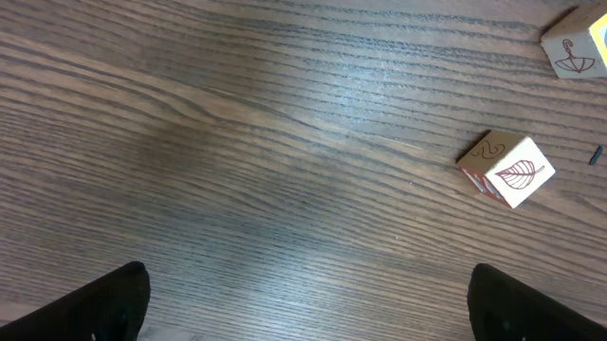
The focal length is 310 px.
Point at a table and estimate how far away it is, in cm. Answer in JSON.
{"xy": [238, 142], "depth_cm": 18.1}
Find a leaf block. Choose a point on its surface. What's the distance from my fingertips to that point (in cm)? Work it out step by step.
Where the fingertips would meet: at (301, 280), depth ~ 9.5 cm
Leaf block: at (512, 172), depth ~ 16.6 cm
Ahead = object depth - fingertip depth = 16.6 - 9.5 = 7.1 cm
Right of the fingertips ~ 11.4 cm
Down from the fingertips ~ -3.3 cm
Total distance = sqrt(ahead**2 + right**2 + down**2) = sqrt(7.1**2 + 11.4**2 + (-3.3)**2) = 13.8 cm
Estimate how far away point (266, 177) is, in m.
0.19
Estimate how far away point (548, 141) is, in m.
0.20
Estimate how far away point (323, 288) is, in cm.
20.9
